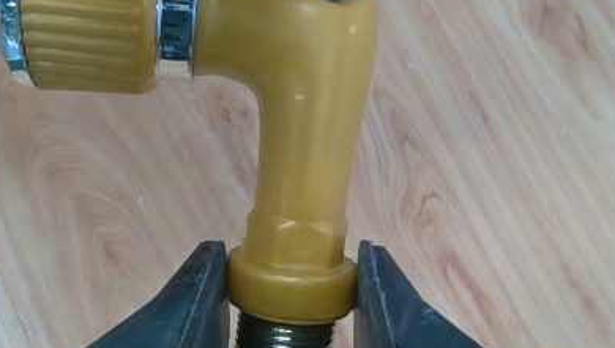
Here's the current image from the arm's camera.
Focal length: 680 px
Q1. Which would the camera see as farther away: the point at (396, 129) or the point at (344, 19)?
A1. the point at (396, 129)

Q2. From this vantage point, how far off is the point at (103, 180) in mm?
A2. 371 mm

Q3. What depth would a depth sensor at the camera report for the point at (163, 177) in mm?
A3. 383 mm

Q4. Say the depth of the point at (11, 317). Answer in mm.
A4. 333 mm

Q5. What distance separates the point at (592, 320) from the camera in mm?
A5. 455 mm

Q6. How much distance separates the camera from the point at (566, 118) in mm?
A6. 504 mm

